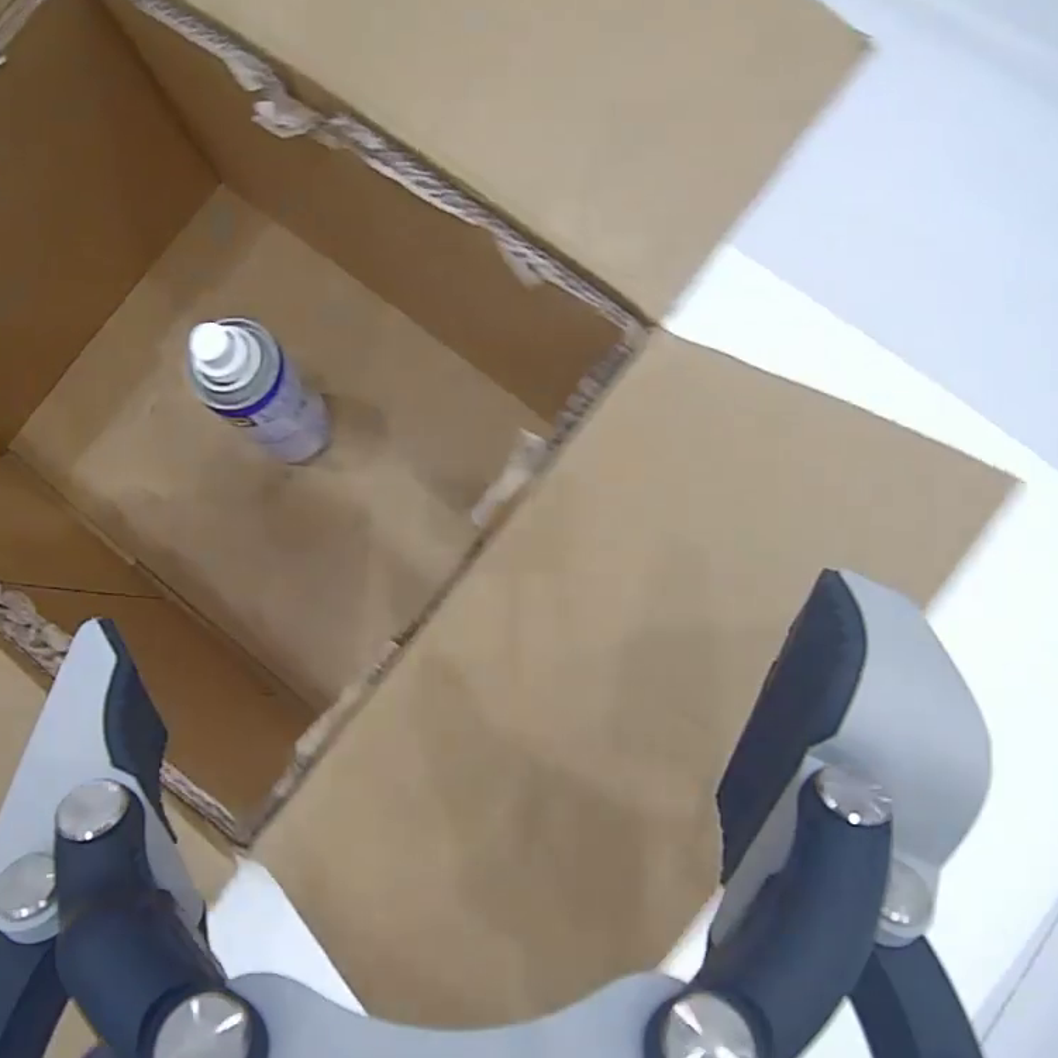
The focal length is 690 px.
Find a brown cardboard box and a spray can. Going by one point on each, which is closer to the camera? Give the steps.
Brown cardboard box: at (405, 88), depth ≈ 25.7 cm
Spray can: at (243, 378), depth ≈ 30.3 cm
Compare the depths: 25.7 < 30.3
Closer to the camera: brown cardboard box
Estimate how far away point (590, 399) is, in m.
0.242
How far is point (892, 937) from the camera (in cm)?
7.6
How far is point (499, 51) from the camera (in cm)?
25.2
